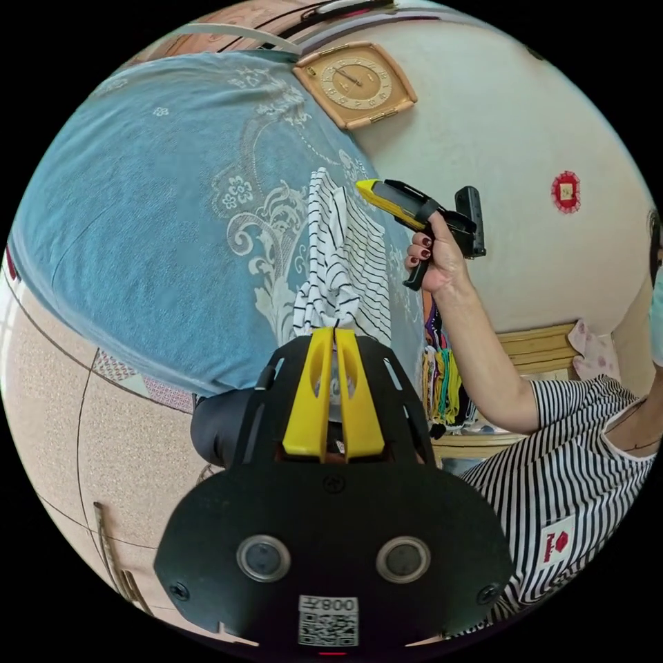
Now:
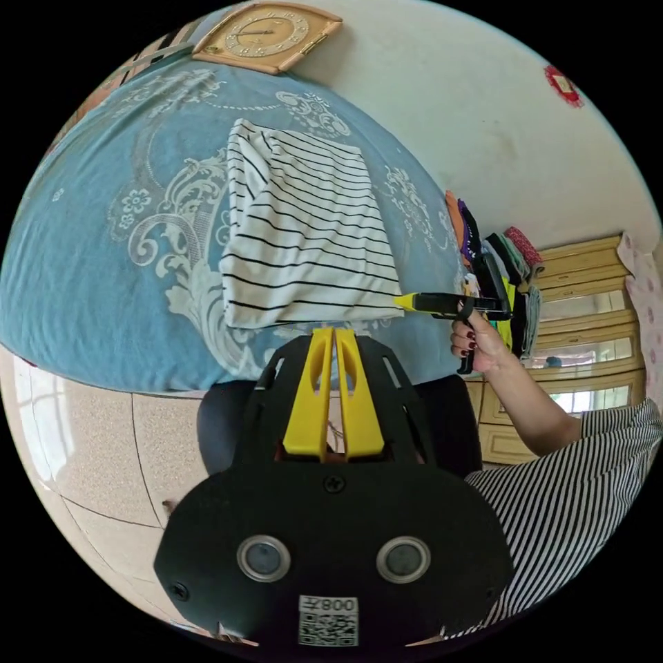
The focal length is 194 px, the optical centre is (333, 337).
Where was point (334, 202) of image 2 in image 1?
[364, 269]
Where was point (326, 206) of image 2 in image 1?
[359, 270]
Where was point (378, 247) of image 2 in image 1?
[385, 312]
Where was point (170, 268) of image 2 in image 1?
[260, 271]
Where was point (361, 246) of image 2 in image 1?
[377, 308]
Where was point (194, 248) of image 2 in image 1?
[279, 263]
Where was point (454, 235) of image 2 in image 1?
[422, 312]
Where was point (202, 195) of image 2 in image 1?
[289, 221]
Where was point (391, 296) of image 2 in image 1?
hidden
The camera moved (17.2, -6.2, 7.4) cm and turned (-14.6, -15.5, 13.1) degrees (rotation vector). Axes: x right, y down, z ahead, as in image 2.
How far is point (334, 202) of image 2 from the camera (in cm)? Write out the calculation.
Match in image 1: (364, 269)
Lens distortion: too large to triangulate
Depth ≈ 40.5 cm
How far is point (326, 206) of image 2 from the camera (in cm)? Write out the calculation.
Match in image 1: (359, 270)
Lens distortion: too large to triangulate
Depth ≈ 38.5 cm
